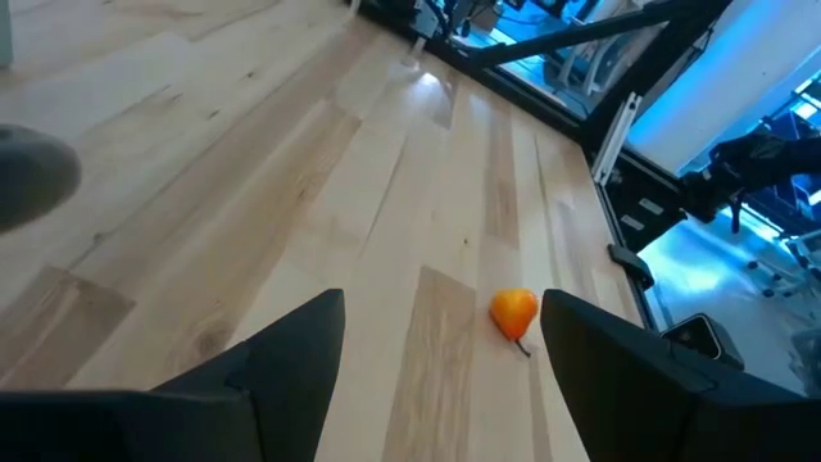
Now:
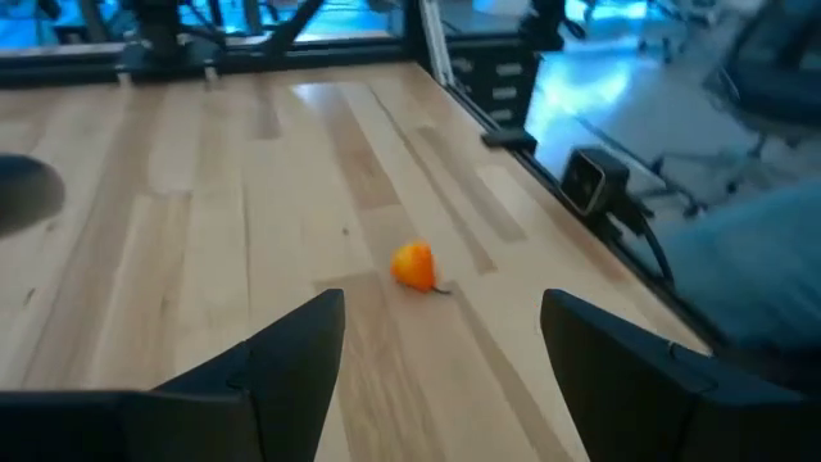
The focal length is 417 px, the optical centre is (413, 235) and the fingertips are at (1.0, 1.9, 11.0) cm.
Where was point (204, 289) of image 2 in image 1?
[337, 204]
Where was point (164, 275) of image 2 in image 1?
[313, 171]
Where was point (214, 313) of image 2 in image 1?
[336, 230]
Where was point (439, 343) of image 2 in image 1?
[500, 390]
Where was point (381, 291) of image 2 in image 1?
[473, 312]
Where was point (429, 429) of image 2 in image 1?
[461, 449]
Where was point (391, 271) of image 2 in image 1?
[491, 302]
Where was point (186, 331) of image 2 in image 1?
[308, 227]
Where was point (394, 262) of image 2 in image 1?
[498, 296]
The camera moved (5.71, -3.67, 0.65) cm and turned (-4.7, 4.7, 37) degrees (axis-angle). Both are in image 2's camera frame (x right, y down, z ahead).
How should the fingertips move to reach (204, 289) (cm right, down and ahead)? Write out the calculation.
Match in image 1: (337, 204)
Lens distortion: small
With the camera's turn undone = (337, 204) rotated by (4.7, -4.7, -37) degrees = (289, 235)
Shift in x = 289 - 204 = 85 px
Pixels from centre = 289 - 413 = -124 px
Depth = (focal length * move right - pixels from centre * move ahead) / shift = (417 * 5.71 - (-124) * 0.65) / 85 = (2381.07 - (-80.6)) / 85 = 2461.67 / 85 = 29.0 cm
Right of the camera = (x - centre x) * depth / focal length = (204 - 413) * 29.0 / 417 = -14.5 cm
Down from the camera = (y - centre y) * depth / focal length = (289 - 235) * 29.0 / 417 = 3.8 cm
From the fingertips = (right, down, depth) - fingertips = (-14.5, 3.8, 29.0) - (1.0, 1.9, 11.0) = (-15.5, 1.9, 18.0) cm
Between the fingers? no
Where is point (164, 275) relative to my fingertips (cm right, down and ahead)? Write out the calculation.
Match in image 1: (313, 171)
Lens distortion: small
With the camera's turn undone = (313, 171) rotated by (4.7, -4.7, -37) degrees = (247, 223)
Shift in x = 247 - 164 = 83 px
Pixels from centre = 247 - 413 = -166 px
Depth = (focal length * move right - pixels from centre * move ahead) / shift = (417 * 5.71 - (-166) * 0.65) / 83 = (2381.07 - (-107.9)) / 83 = 2488.97 / 83 = 30.0 cm
Right of the camera: about -18.1 cm
Down from the camera: about 2.9 cm
From the fingertips = (right, down, depth) - fingertips = (-18.1, 2.9, 30.0) - (1.0, 1.9, 11.0) = (-19.1, 1.0, 19.0) cm
Between the fingers? no
